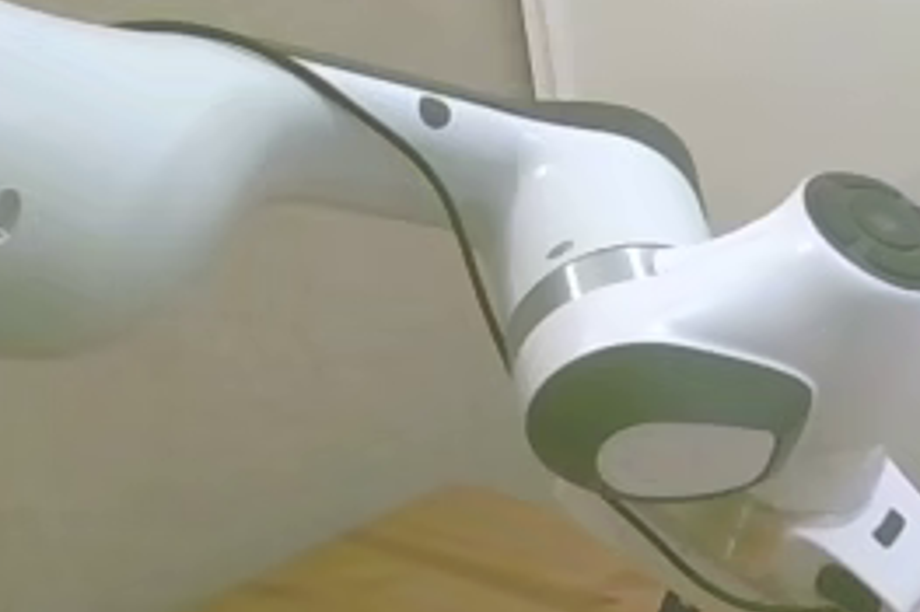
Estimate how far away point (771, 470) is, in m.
0.541
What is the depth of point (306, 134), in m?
0.508
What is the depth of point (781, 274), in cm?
51.1
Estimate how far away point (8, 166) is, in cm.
38.0
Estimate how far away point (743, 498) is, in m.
0.592
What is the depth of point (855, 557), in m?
0.598
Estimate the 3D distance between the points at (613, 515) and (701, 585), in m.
0.055
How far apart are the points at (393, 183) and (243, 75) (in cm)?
9.4
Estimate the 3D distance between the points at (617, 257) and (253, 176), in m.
0.137
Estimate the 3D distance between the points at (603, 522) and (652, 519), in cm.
3.3
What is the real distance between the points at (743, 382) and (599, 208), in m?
0.094
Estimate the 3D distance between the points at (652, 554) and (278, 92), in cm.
31.1
